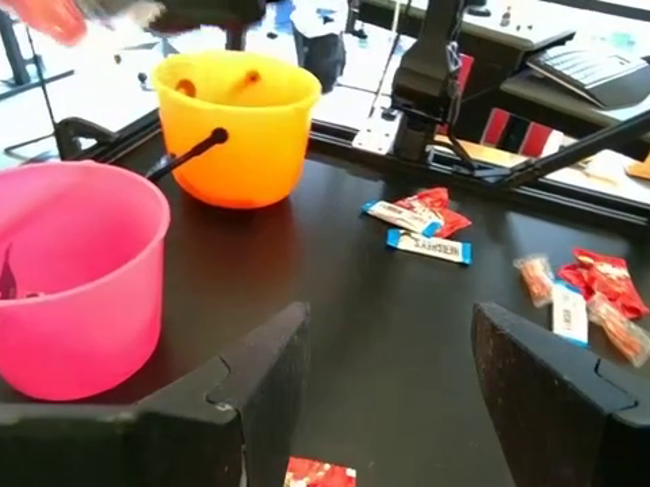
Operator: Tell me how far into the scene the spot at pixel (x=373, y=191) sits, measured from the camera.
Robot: around 578mm
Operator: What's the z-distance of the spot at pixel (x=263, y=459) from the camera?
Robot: around 71mm
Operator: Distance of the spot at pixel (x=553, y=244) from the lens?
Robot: around 537mm
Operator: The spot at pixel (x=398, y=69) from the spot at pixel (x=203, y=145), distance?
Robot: around 278mm
